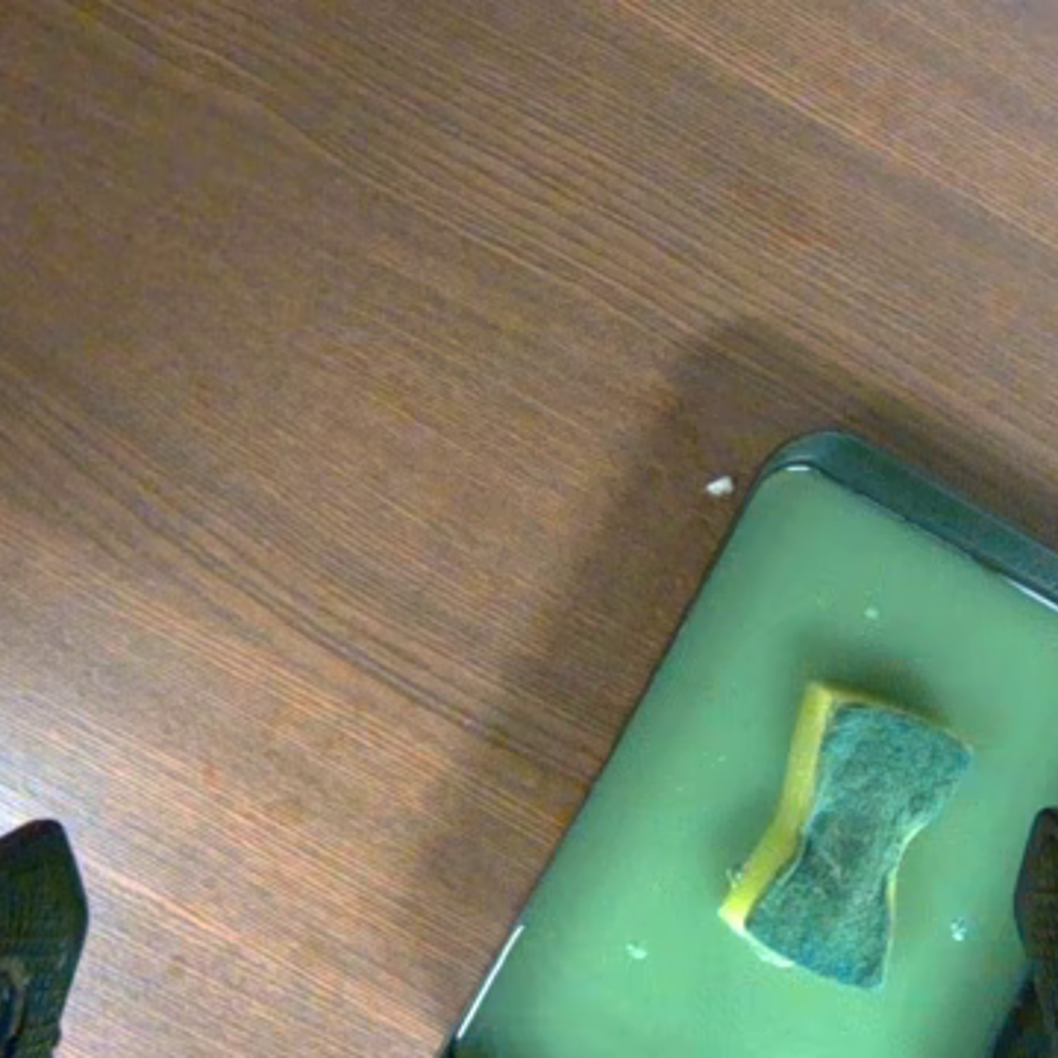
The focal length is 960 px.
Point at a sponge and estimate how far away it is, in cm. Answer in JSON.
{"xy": [880, 765], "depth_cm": 32.5}
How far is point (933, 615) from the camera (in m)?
0.352
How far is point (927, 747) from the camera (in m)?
0.325
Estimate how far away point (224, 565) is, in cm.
35.1
